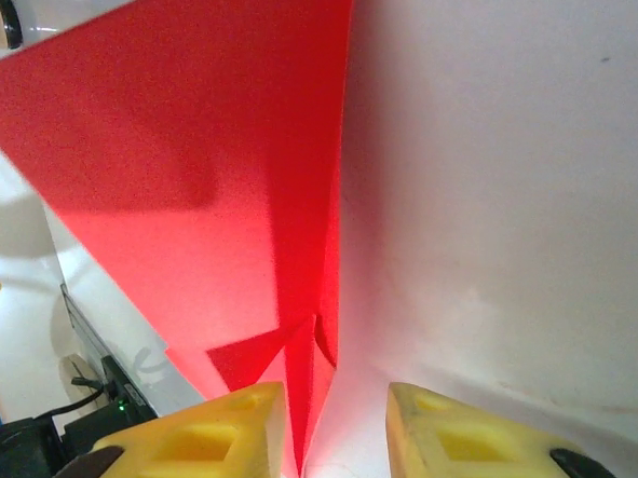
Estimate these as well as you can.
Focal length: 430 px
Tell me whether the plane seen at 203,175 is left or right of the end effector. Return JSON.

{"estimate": "left"}

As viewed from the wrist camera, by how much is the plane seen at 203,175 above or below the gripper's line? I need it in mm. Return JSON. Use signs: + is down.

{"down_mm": -42}

